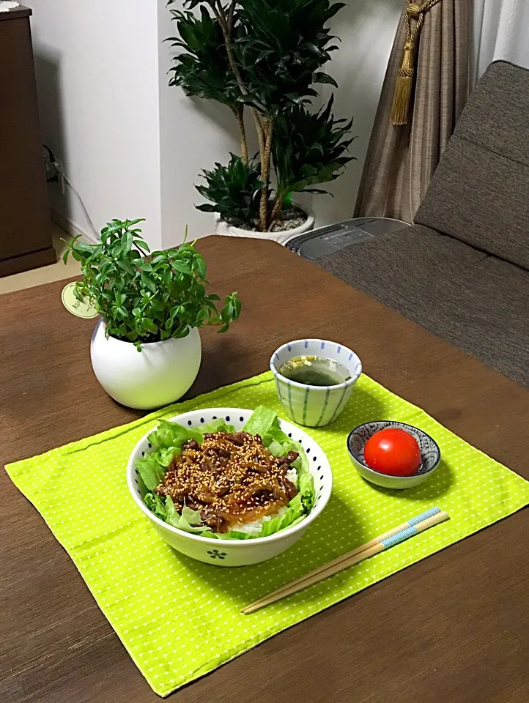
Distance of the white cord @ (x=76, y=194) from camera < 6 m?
yes

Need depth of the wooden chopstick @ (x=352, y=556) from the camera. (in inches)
That's 41.2 in.

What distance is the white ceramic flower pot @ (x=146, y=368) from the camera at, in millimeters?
Its depth is about 1177 mm.

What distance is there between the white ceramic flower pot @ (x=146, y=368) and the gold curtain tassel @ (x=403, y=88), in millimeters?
Around 1179 mm.

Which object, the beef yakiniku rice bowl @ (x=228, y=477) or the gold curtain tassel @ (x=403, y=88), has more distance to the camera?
The gold curtain tassel lies farther out.

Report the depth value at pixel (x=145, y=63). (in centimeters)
It's about 221.8 cm away.

